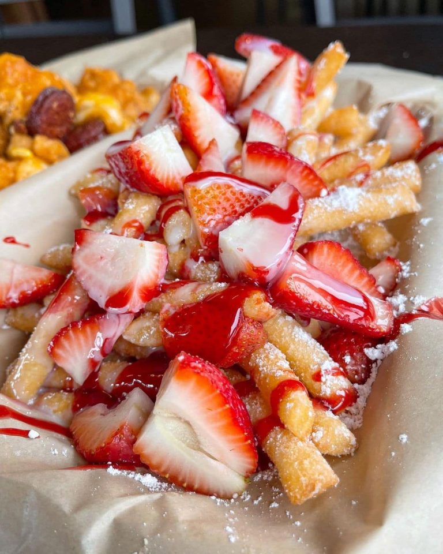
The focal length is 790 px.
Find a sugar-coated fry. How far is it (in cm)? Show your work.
Position in the image: (288, 452)
Edges: (229, 374), (319, 493)
Apparent span = √((319 − 229)² + (493 − 374)²) = 149 px
Actual span ≈ 3.6 cm
Depth = focal length × actual span ÷ apparent span = 790 × 3.6 ÷ 149 = 19.1 cm
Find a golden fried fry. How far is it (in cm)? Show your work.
Position in the image: (356, 208)
Edges: (302, 219), (414, 196)
Apparent span = √((414 − 302)² + (219 − 196)²) = 114 px
Actual span ≈ 3.5 cm
Depth = focal length × actual span ÷ apparent span = 790 × 3.5 ÷ 114 = 24.3 cm
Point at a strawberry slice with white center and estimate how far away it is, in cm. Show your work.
Position in the image: (198, 431)
Edges: (176, 356), (219, 497)
Apparent span = √((219 − 176)² + (497 − 356)²) = 147 px
Actual span ≈ 3.7 cm
Depth = focal length × actual span ÷ apparent span = 790 × 3.7 ÷ 147 = 19.9 cm
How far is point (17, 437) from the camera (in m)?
0.211
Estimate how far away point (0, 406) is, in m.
0.219
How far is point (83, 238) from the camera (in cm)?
23.0
